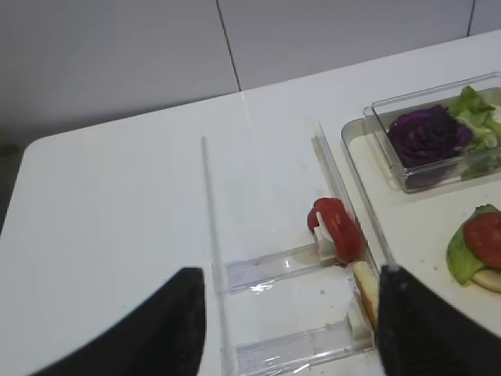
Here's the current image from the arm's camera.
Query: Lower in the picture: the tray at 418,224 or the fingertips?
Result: In the picture, the fingertips appear lower than the tray at 418,224.
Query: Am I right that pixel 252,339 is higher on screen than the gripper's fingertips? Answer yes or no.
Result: No.
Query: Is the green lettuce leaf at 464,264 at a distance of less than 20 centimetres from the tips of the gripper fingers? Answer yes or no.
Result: no
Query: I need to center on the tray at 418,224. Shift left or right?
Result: Right.
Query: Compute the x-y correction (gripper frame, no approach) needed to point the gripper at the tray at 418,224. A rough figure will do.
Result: You'd move 16 centimetres right and 15 centimetres down.
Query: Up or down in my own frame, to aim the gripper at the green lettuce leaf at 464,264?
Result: The gripper should go down.
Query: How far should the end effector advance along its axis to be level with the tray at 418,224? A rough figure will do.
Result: The tray at 418,224: 37 centimetres.
